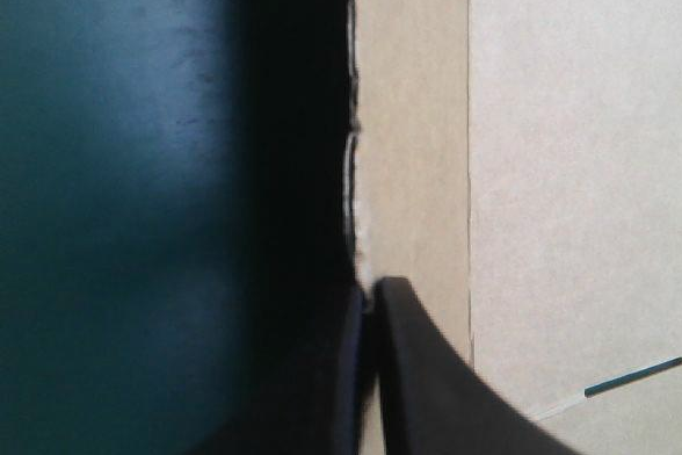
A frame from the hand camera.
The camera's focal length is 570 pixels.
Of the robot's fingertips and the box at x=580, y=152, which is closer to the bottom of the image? the robot's fingertips
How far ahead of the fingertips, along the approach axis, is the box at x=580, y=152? 0.116 meters
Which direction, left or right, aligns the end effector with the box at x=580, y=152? right
